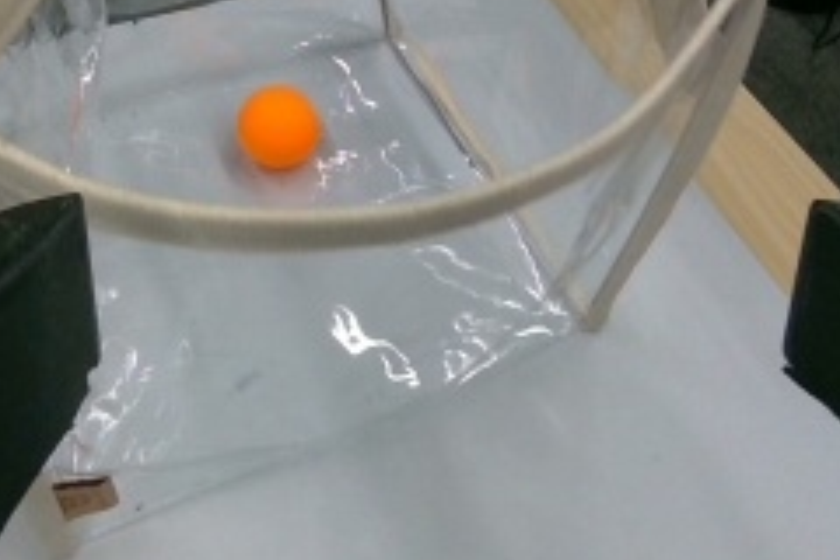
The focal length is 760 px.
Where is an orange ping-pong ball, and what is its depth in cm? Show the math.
Pixel: (278, 113)
Opposite edges: (242, 108), (314, 144)
Apparent span = sqrt((314 - 242)^2 + (144 - 108)^2) = 80 px
True span ≈ 4.0 cm
Distance = focal length * true span / apparent span = 760 * 4.0 / 80 = 38.0 cm
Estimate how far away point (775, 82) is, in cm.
137.2
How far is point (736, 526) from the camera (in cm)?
30.7
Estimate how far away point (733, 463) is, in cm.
32.2
